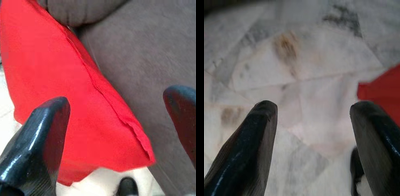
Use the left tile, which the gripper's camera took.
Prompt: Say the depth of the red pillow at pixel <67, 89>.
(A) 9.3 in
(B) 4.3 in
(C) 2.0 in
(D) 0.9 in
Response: A

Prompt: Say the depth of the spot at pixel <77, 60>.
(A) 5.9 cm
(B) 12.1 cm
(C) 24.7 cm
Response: C

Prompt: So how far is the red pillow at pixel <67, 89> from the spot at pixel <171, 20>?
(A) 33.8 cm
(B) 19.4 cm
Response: B

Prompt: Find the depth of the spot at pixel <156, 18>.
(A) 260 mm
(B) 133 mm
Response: A

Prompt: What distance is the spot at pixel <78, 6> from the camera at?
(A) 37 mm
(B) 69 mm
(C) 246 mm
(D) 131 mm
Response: C

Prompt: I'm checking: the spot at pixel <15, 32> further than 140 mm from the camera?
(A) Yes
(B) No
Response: A

